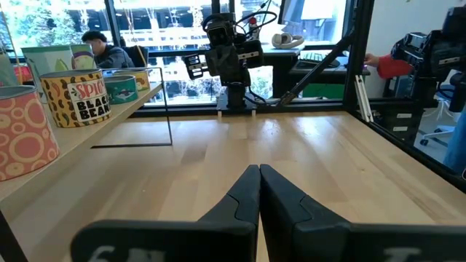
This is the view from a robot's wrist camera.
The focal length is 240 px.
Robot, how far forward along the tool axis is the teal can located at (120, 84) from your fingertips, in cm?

25.9 centimeters

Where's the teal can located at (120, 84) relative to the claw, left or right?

Left

